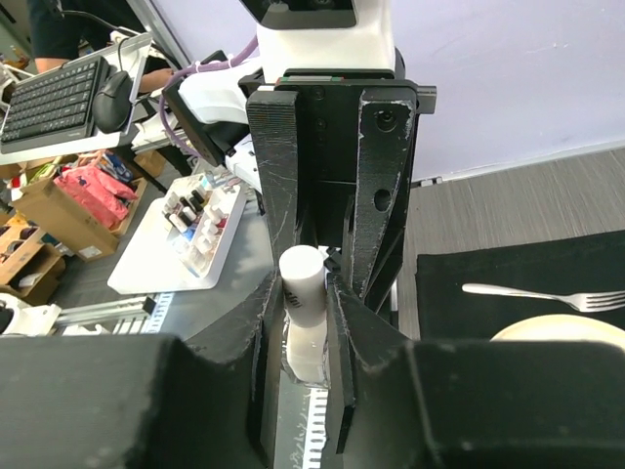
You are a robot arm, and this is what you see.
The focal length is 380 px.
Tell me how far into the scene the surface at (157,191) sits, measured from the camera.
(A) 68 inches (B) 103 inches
B
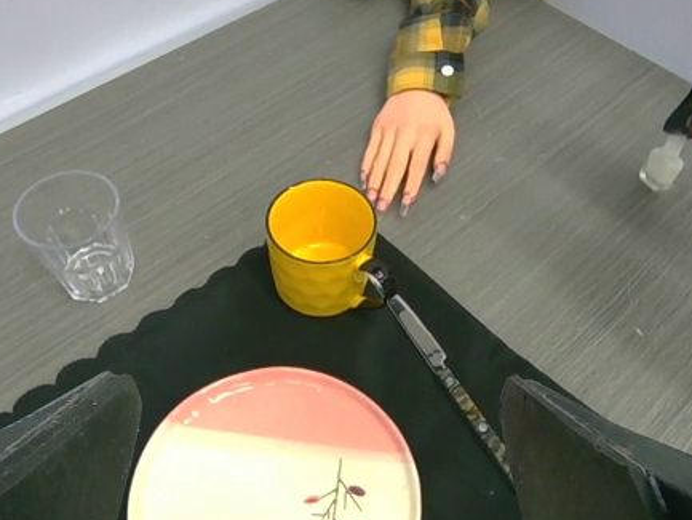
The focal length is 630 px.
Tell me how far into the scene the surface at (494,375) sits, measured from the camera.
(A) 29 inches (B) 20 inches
B
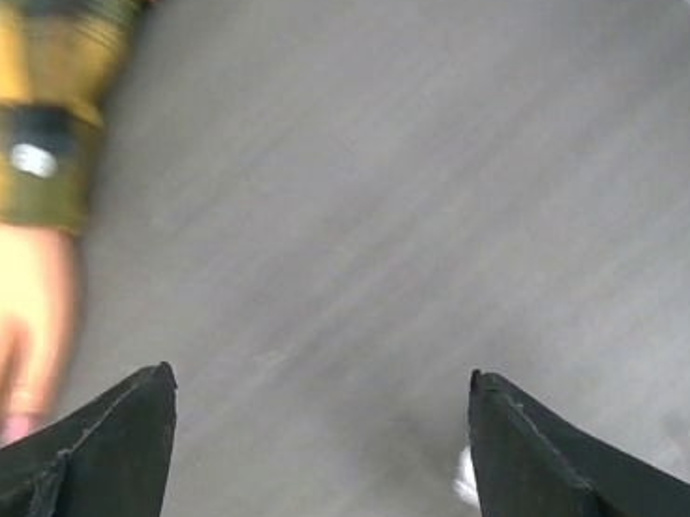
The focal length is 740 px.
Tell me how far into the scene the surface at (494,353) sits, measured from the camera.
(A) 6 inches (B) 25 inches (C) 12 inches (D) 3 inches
C
